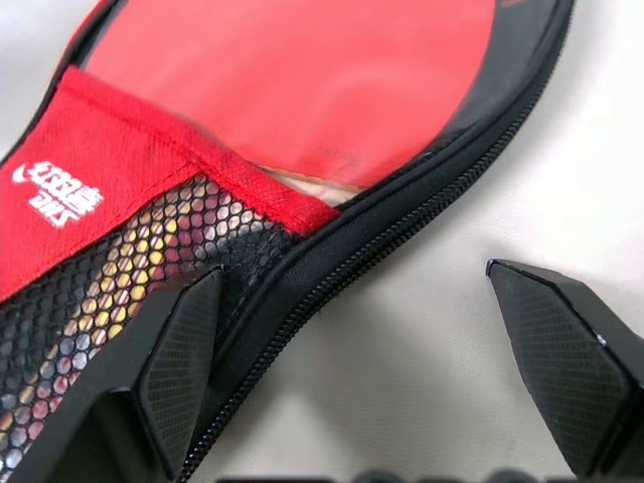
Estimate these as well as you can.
- Depth-wise, the point at (194,289) or the point at (625,209): which comes first?
A: the point at (194,289)
B: the point at (625,209)
- A
- Depth to the point at (587,171), please.
A: 10.9 cm
B: 2.5 cm
C: 5.3 cm
- A
- For this image, determine the depth of the point at (426,125).
A: 10.3 cm
B: 68.1 cm
C: 19.4 cm
D: 36.3 cm
- A
- Check whether the distance from the camera to the point at (395,169) is below 5 cm.
A: No
B: Yes
- A
